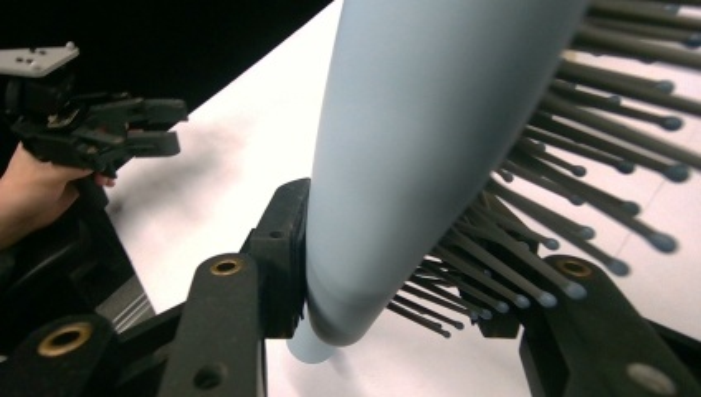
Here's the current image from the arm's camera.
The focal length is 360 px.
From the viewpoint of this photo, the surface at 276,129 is 0.405 m away.
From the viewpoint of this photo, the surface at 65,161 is 0.312 m away.
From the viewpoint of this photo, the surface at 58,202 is 0.363 m away.
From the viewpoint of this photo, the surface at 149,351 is 0.063 m away.
